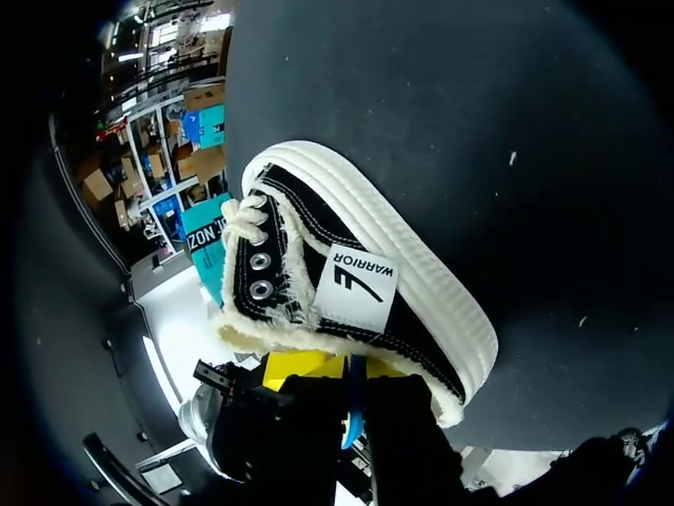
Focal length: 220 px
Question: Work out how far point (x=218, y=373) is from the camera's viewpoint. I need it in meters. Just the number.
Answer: 0.144

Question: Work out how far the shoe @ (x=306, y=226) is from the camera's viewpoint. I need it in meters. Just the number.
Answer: 0.123

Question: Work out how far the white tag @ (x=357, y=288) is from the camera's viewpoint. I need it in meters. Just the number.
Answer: 0.104

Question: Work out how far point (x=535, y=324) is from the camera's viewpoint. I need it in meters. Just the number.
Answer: 0.083

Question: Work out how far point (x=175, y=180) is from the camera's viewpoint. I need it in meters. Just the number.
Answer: 1.890

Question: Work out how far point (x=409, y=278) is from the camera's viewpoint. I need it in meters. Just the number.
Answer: 0.102

